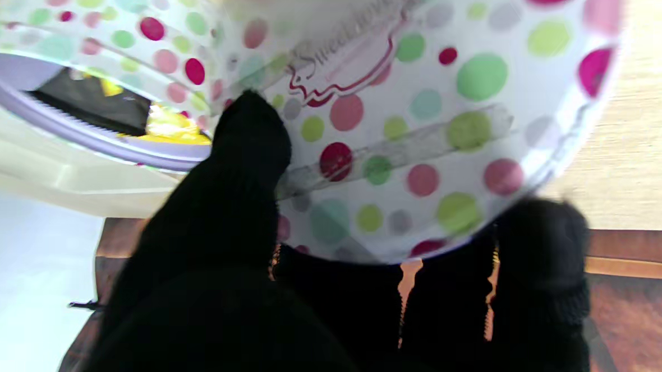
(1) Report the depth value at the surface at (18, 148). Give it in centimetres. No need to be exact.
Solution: Approx. 44cm
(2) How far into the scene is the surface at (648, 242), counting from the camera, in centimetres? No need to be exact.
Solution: Approx. 49cm
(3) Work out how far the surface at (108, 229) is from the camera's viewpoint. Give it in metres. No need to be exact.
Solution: Approx. 1.03m
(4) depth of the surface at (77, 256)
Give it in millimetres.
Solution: Approx. 977mm
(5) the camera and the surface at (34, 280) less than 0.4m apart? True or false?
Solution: False
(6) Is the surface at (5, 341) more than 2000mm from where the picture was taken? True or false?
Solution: False
